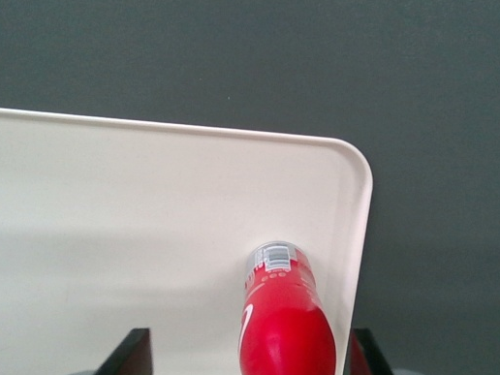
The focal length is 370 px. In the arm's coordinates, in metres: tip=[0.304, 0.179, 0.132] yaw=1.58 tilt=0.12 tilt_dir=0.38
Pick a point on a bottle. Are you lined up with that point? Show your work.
Bottle: pixel (288, 354)
Spot straight below the gripper: (250, 235)
Error right in the picture ≈ 0.017 m
Error up in the picture ≈ -0.008 m
Picture right, in the arm's axes = (cos(yaw), sin(yaw)) = (cos(1.58), sin(1.58)) = (-0.009, 1.000)
Picture up, in the arm's axes = (-sin(yaw), cos(yaw)) = (-1.000, -0.009)
Move = error right × picture right + error up × picture up = 0.017 × (-0.009, 1.000) + (-0.008) × (-1.000, -0.009) = (0.008, 0.017) m
New position = tip + move = (0.304, 0.179) + (0.008, 0.017) = (0.312, 0.196) m
Distance to move = √(0.008² + 0.017²) = 0.019 m
Lined up (within 0.02 m)? 0.019 < 0.02, so yes
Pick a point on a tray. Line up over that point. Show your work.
Tray: pixel (103, 228)
Spot straight below the gripper: (250, 235)
Error right in the picture ≈ -0.113 m
Error up in the picture ≈ 0.009 m
Picture right, in the arm's axes = (cos(yaw), sin(yaw)) = (cos(1.58), sin(1.58)) = (-0.009, 1.000)
Picture up, in the arm's axes = (-sin(yaw), cos(yaw)) = (-1.000, -0.009)
Move = error right × picture right + error up × picture up = -0.113 × (-0.009, 1.000) + 0.009 × (-1.000, -0.009) = (-0.008, -0.113) m
New position = tip + move = (0.304, 0.179) + (-0.008, -0.113) = (0.296, 0.066) m
Distance to move = √((-0.008)² + (-0.113)²) = 0.113 m
Lined up already (within 0.02 m)? 0.113 ≥ 0.02, so no
